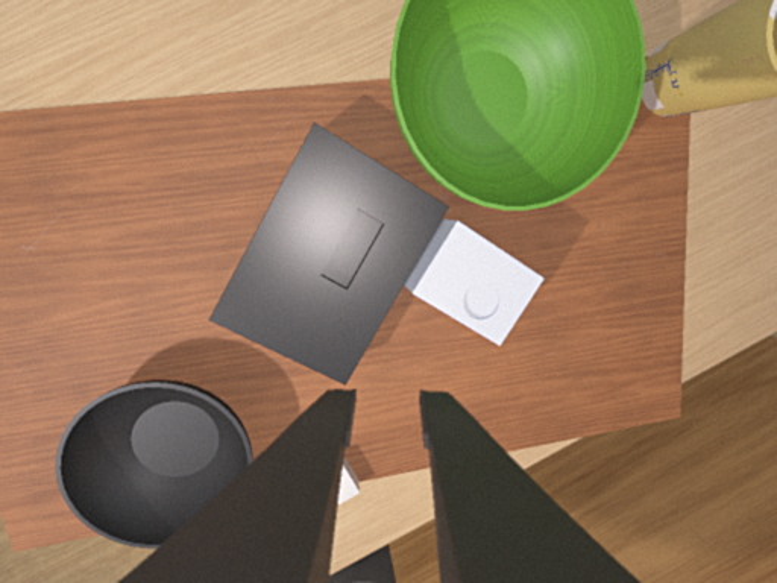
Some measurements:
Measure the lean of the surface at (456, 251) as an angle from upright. 90°
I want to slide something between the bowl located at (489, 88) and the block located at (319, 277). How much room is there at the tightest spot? 1.1 cm
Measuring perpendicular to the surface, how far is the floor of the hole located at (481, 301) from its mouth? 0.4 cm
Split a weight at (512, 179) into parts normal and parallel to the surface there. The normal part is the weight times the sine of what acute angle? 41°
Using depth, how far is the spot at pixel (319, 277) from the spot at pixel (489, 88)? 21.7 cm
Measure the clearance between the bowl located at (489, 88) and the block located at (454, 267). 1.7 cm
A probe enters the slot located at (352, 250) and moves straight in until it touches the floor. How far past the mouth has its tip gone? 1.1 cm
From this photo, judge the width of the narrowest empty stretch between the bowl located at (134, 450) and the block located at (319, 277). 5.6 cm
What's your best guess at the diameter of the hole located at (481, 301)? 2.9 cm
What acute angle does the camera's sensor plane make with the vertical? 76°
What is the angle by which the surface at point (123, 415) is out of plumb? 51°
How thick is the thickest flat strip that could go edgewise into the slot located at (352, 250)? 2.4 cm
